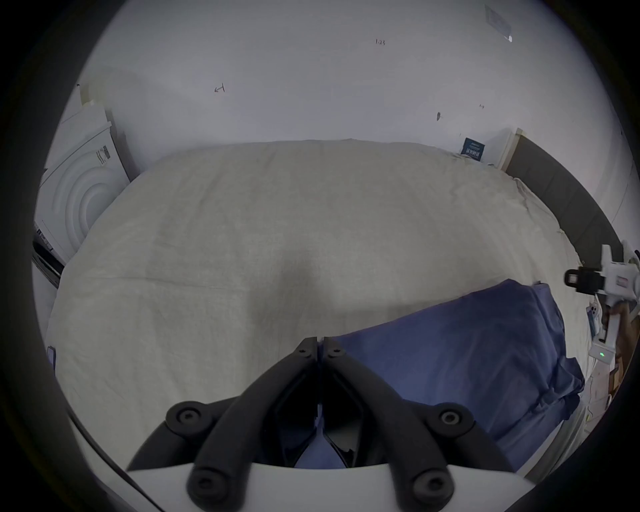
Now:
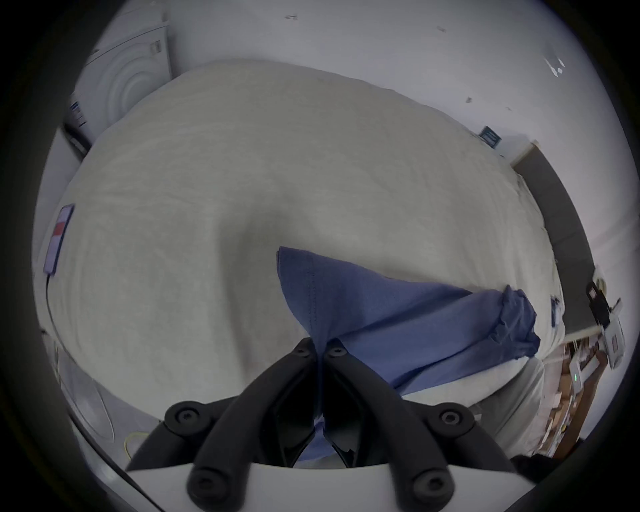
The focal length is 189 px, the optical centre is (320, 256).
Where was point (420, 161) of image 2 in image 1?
[390, 257]
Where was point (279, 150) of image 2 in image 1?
[177, 326]
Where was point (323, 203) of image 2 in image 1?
hidden
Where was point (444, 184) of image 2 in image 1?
[434, 282]
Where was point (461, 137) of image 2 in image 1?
[442, 169]
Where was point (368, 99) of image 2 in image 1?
[313, 168]
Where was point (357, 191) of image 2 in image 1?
hidden
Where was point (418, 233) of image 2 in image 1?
hidden
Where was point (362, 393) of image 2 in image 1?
on the gripper
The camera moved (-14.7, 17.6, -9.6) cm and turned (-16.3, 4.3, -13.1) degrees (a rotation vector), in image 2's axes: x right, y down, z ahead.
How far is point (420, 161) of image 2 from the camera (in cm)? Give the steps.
Same point in image 1: (390, 257)
Lens distortion: too large to triangulate
Estimated depth ≈ 38.3 cm
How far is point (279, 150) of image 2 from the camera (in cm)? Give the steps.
Same point in image 1: (177, 326)
Lens distortion: too large to triangulate
Estimated depth ≈ 29.0 cm
